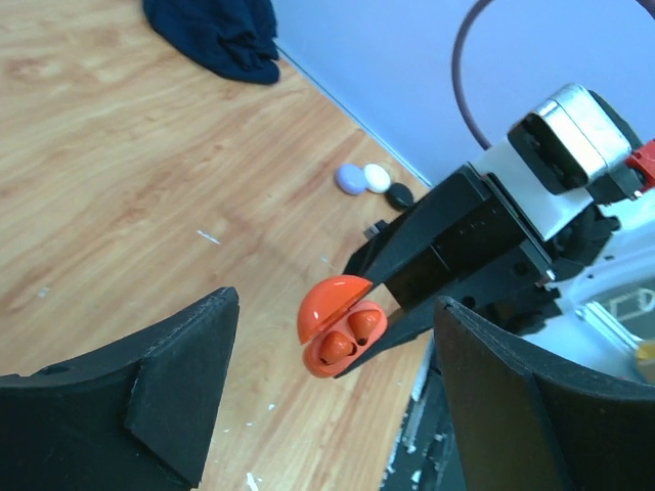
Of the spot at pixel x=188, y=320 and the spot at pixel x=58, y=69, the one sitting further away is the spot at pixel x=58, y=69.
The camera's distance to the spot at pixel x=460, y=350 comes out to 11.4 cm.
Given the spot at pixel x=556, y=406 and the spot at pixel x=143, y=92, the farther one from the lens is the spot at pixel x=143, y=92.
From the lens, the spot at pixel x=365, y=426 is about 41.8 cm away.
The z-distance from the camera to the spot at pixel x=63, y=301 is 32.8 cm.
